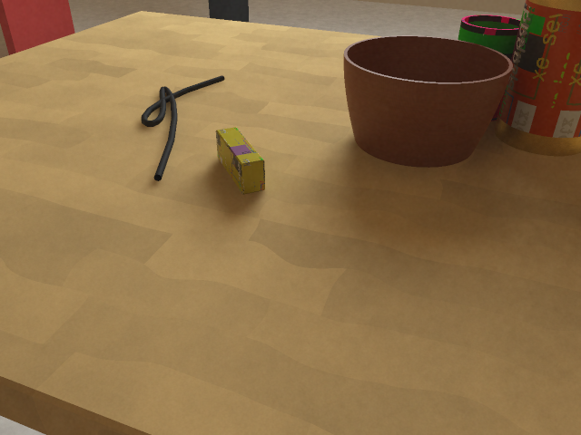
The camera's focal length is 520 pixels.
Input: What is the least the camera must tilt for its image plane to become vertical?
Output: 33 degrees
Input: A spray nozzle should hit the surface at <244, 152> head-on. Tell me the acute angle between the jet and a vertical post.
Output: 0 degrees
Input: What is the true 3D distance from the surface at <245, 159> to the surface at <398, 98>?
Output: 107 millimeters
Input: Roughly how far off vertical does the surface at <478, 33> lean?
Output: 1 degree
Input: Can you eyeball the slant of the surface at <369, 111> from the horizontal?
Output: 79 degrees
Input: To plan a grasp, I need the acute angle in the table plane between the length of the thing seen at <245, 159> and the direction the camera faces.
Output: 24 degrees
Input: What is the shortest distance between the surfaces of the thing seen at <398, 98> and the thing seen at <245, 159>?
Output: 82 millimeters
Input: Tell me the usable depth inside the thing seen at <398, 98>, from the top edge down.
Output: 59 millimeters
